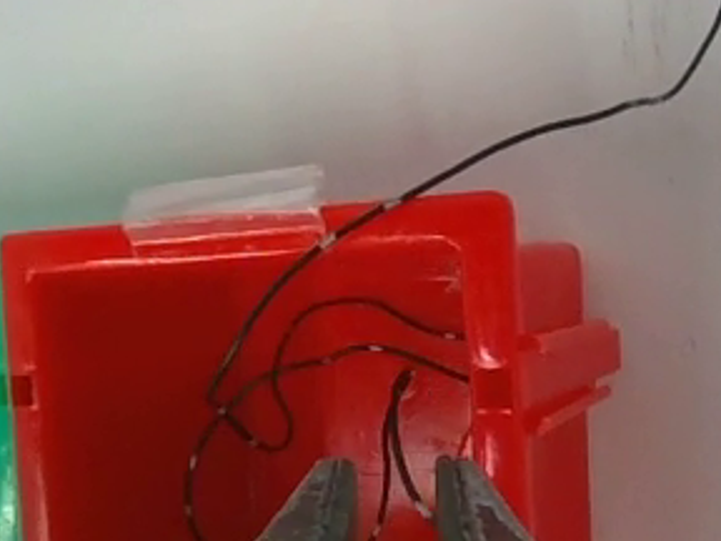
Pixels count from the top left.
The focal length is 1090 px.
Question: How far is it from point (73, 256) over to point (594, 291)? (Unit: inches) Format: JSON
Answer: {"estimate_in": 4.8}

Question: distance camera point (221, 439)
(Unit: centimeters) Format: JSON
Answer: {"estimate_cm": 28.5}

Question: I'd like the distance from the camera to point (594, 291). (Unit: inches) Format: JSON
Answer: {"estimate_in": 10.3}

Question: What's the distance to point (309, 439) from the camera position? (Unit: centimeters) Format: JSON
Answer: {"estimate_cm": 28.1}

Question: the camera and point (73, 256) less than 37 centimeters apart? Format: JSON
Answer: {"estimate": true}

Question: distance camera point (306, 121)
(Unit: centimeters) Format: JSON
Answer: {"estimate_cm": 29.8}

